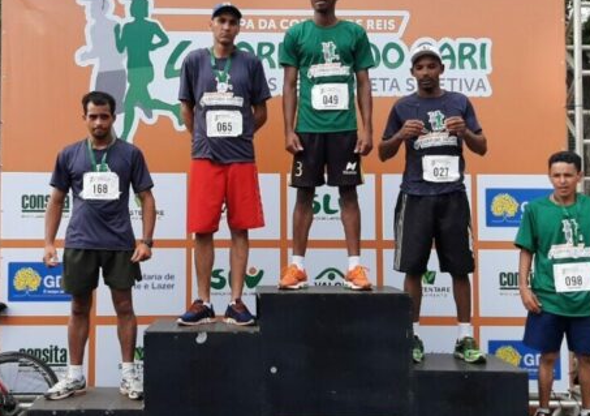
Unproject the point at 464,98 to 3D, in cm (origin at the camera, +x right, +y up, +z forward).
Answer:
(95, 62, 420)

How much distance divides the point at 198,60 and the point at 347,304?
1551mm

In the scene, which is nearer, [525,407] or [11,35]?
[525,407]

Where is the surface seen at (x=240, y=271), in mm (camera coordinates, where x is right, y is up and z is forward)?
(-303, -350, 3991)

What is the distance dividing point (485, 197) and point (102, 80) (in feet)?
9.11

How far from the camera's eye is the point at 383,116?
5125 mm

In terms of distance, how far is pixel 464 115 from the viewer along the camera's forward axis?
164 inches

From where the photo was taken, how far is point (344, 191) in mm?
4058

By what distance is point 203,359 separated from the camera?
363 centimetres

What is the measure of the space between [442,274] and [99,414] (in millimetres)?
2568

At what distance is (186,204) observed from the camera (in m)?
4.93

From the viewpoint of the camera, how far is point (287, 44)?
4.05 meters

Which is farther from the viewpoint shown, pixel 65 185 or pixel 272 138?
pixel 272 138

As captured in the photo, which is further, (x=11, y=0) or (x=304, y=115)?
(x=11, y=0)

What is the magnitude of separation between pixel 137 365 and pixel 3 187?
166 centimetres

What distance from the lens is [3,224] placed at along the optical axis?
15.7ft

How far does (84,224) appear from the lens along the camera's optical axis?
380 centimetres

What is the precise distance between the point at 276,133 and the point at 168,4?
3.88ft

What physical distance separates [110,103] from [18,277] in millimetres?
1653

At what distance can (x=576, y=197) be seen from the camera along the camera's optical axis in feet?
13.5

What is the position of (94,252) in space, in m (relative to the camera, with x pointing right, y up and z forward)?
(-1.07, -0.24, 3.80)
